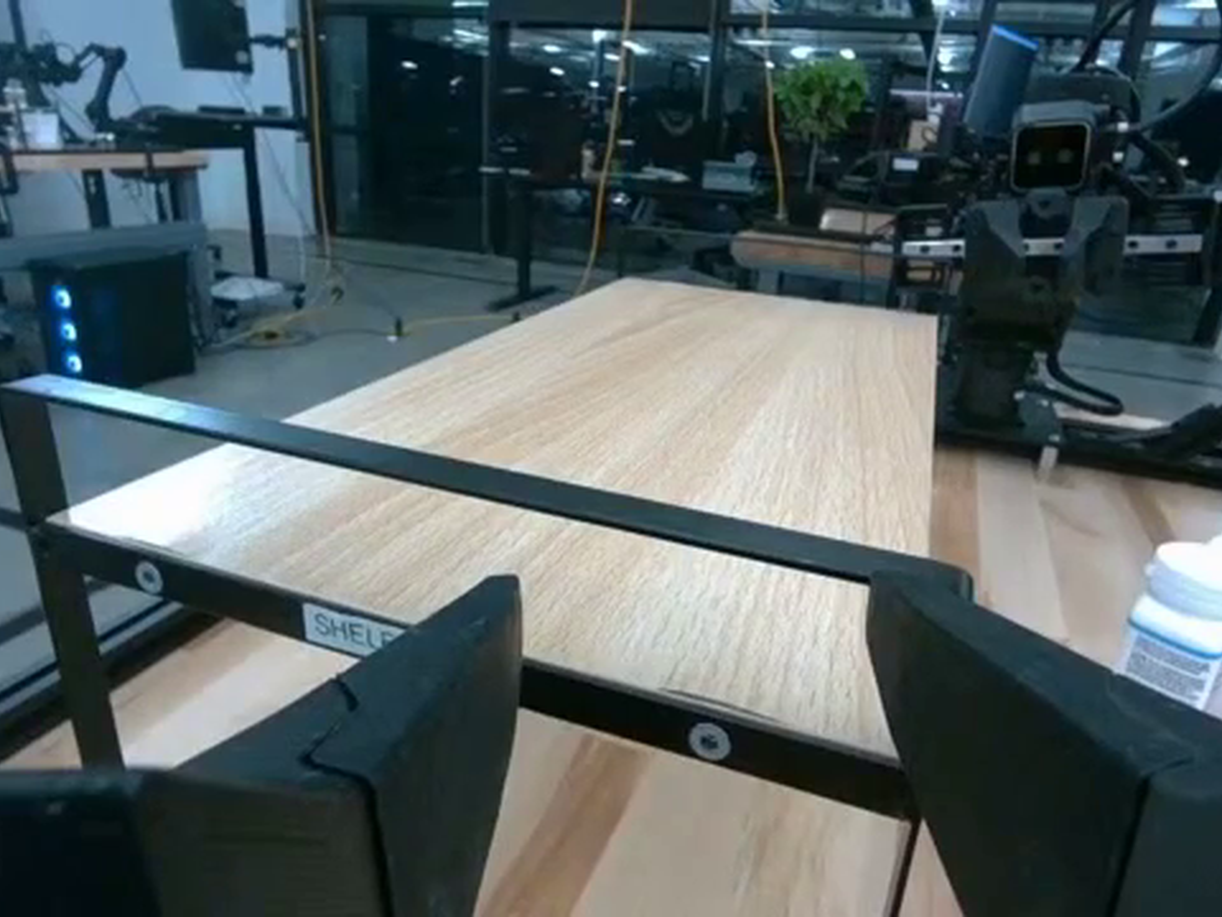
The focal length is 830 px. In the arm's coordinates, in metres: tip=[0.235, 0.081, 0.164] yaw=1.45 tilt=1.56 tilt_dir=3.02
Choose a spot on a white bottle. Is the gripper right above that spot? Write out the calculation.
White bottle: at (1190, 612)
Spot straight below the gripper: (670, 813)
Gap right in the image ~ 0.236 m
Gap up in the image ~ 0.203 m
Image right, in the arm's axes = (cos(yaw), sin(yaw)) = (cos(1.45), sin(1.45)) = (0.121, 0.993)
Image up, in the arm's axes = (-sin(yaw), cos(yaw)) = (-0.993, 0.121)
Move = gap right * image right + gap up * image up = 0.236 * (0.121, 0.993) + 0.203 * (-0.993, 0.121) = (-0.173, 0.259) m
Goal = tip + move = (0.235, 0.081) + (-0.173, 0.259) = (0.062, 0.340) m
Length of the move = sqrt((-0.173)**2 + 0.259**2) = 0.311 m
Lined up (within 0.02 m)? 0.311 >= 0.02, so no
